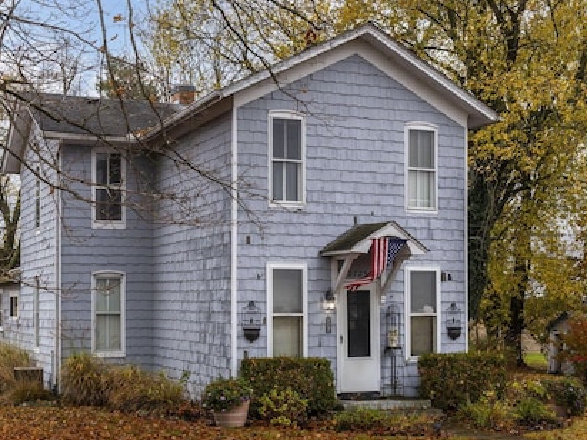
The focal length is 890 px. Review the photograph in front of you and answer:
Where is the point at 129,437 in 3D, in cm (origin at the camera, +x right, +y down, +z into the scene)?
(-252, 335, 1350)

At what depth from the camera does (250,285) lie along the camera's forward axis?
15.6m

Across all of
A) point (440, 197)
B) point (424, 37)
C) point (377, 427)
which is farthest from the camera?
point (424, 37)

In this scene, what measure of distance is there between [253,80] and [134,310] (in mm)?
6617

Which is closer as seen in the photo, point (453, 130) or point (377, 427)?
point (377, 427)

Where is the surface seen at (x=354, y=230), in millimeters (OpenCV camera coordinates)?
(1122, 197, 16352)

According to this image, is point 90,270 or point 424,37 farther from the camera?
point 424,37

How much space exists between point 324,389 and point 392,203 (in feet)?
12.8

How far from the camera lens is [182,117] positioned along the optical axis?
16.5m

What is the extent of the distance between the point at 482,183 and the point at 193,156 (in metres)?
9.62

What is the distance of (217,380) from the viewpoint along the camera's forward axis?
15.3 meters

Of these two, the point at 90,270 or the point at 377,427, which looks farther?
the point at 90,270

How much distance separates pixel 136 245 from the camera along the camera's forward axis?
19.5m

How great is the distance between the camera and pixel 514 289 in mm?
26231

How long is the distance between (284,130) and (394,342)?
443 cm

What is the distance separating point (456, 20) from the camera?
2509 centimetres

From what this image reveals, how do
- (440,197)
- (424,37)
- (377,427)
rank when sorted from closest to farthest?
(377,427) < (440,197) < (424,37)

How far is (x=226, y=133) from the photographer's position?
1608cm

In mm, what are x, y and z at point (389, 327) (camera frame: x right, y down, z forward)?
(1790, 2023, 16755)

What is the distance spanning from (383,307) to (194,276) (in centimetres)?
368

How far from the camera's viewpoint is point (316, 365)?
1540cm

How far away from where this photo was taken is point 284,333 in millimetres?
15942

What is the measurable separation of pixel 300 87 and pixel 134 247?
18.8 feet
